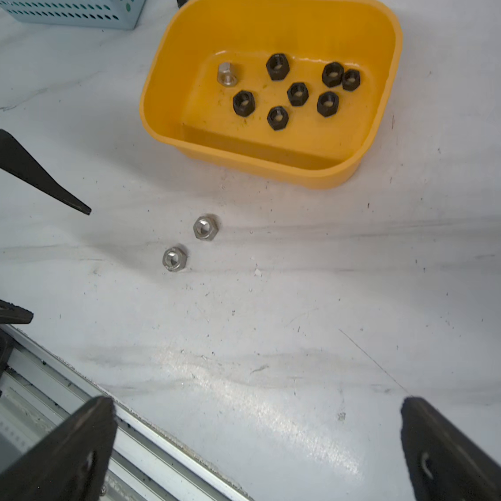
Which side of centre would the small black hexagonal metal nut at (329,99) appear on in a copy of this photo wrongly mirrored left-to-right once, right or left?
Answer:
left
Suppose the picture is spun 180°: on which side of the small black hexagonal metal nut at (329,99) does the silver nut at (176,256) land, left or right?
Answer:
right
